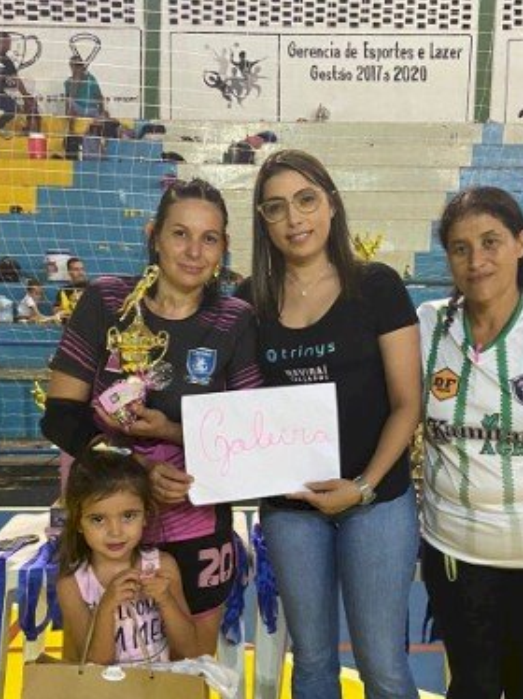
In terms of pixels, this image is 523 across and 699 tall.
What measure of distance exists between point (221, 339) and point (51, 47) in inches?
309

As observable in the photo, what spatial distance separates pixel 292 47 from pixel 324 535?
805 cm

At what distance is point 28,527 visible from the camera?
103 inches

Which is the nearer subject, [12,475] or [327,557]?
[327,557]

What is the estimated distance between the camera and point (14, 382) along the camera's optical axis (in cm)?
734

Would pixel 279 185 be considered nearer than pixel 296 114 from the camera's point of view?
Yes

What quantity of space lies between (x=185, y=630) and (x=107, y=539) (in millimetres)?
269

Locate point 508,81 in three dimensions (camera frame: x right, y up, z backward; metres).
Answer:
(2.56, 2.76, -9.38)

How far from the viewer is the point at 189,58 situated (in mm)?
9222

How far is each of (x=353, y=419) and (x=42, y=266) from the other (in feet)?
23.1

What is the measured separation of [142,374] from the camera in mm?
1976

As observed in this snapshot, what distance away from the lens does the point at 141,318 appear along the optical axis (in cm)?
200

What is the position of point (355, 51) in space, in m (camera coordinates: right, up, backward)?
(0.97, 3.01, -9.32)

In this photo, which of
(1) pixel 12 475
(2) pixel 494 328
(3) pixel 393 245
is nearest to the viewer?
(2) pixel 494 328

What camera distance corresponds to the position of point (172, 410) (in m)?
1.98

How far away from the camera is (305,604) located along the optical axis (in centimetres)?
198

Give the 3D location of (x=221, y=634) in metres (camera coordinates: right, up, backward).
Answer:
(-0.11, -0.77, -2.37)

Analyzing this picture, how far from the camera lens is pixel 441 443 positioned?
1977mm

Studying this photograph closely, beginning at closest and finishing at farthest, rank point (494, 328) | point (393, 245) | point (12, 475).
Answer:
point (494, 328), point (12, 475), point (393, 245)

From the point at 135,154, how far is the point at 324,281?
7.21 m

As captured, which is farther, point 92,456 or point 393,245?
point 393,245

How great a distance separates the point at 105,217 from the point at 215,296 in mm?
6876

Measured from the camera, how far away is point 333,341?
6.35ft
